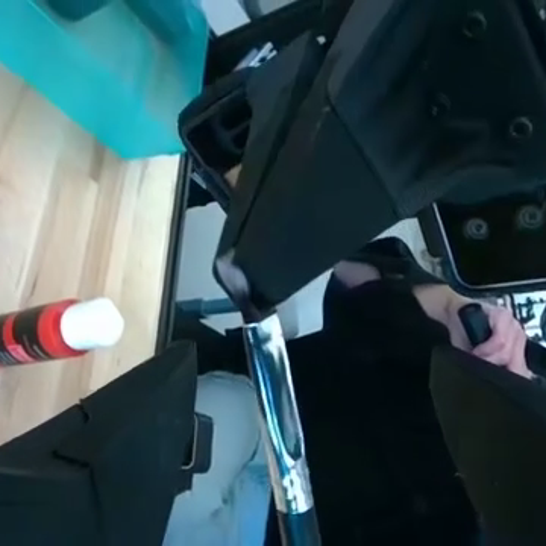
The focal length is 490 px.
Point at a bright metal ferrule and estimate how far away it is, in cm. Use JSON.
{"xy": [275, 410], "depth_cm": 10.0}
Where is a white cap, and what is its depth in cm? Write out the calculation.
Pixel: (94, 325)
Edges: (61, 330), (121, 318)
Span in pixels = √((121 − 61)² + (330 − 318)²) = 61 px
True span ≈ 3.2 cm
Depth = focal length × true span / span in pixels = 490 × 3.2 / 61 = 25.7 cm
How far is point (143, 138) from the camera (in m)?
0.427
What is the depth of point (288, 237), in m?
0.093
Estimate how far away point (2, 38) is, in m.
0.336
